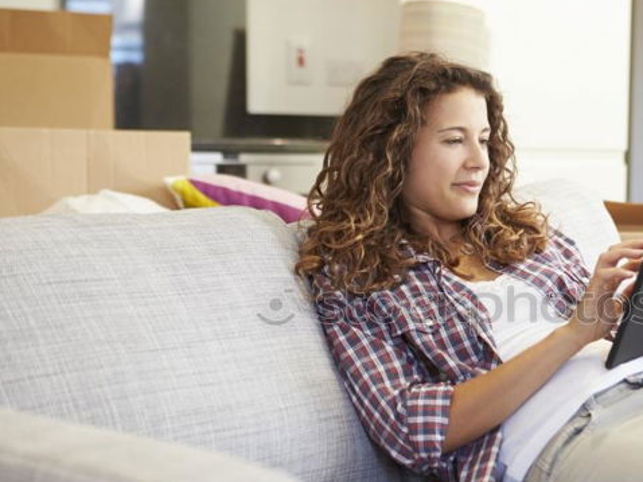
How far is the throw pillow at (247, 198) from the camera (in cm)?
219.1
